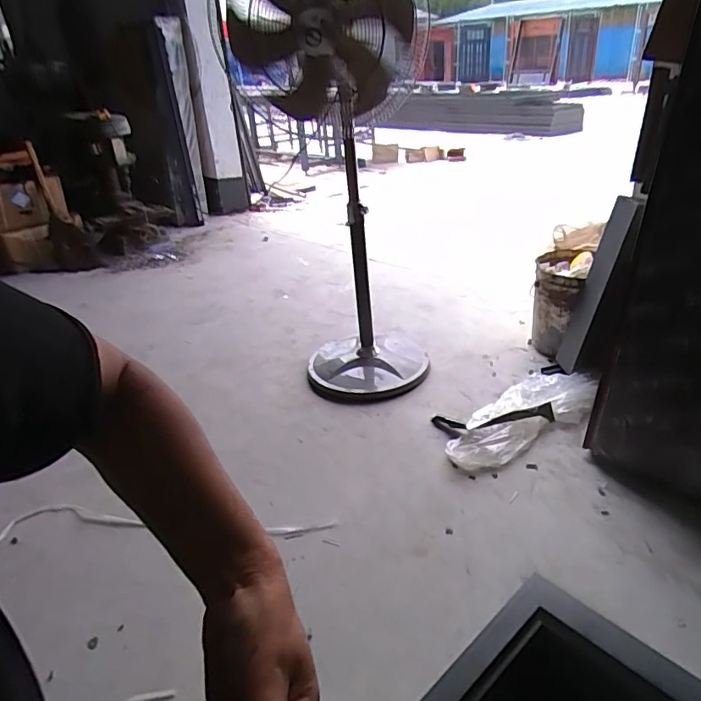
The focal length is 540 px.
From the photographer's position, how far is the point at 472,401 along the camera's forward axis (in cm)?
177.0

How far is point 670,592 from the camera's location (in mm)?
1112

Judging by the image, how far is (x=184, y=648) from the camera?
1111 millimetres

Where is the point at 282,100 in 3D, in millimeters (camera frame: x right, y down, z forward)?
(-201, -745, 1606)

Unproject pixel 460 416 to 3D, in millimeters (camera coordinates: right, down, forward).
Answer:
(345, 209, 1675)

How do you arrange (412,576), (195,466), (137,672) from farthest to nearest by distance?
(412,576) > (137,672) > (195,466)

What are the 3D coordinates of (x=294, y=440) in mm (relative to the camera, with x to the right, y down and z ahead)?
(-167, 272, 1632)

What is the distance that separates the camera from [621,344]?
1.345 metres

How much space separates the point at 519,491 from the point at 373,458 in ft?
1.364

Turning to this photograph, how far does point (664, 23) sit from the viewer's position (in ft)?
4.328

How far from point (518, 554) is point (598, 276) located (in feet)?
3.165

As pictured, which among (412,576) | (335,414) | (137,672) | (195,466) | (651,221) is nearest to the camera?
(195,466)

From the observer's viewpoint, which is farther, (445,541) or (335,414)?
(335,414)

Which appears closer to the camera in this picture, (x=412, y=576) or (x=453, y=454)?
(x=412, y=576)

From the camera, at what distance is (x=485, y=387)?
1854 mm

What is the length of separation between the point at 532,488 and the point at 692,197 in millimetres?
786

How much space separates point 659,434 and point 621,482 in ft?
0.509

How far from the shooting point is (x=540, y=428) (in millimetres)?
1592

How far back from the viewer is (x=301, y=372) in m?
2.020

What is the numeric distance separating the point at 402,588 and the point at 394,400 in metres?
0.697

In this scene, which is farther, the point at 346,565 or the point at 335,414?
the point at 335,414

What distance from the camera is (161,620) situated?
1176 millimetres

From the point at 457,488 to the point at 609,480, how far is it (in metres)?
0.393
